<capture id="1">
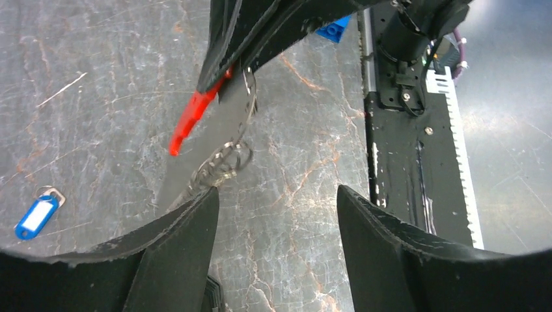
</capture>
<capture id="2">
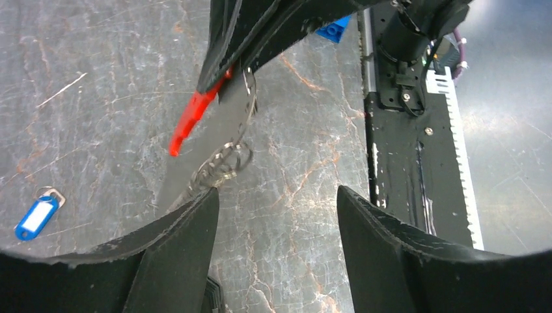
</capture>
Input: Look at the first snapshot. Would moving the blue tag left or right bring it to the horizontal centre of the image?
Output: Right
